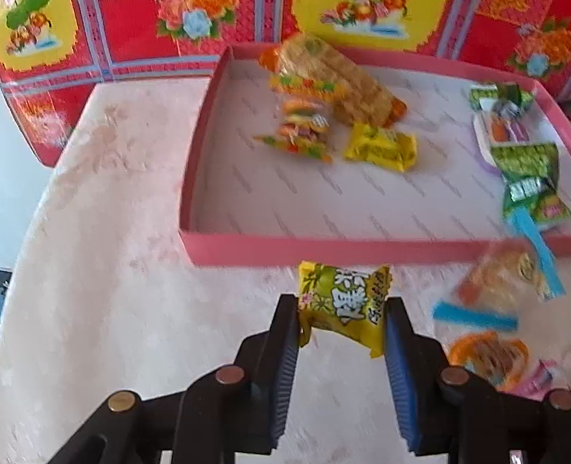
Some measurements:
How far from the yellow packet located at (344, 304) is point (64, 49)?
32.1 centimeters
Figure out the depth difference between point (229, 98) and the closer point (362, 441)
11.7 centimeters
Pick the nearer of the yellow packet located at (344, 304) and point (64, 49).
the yellow packet located at (344, 304)
What's the range from the camera to point (116, 224)?
20.2 centimeters
Looking at this photo, what's the depth of point (113, 271)?
18.6 centimeters
does point (204, 164) exceed 30 centimeters in distance from the camera
no
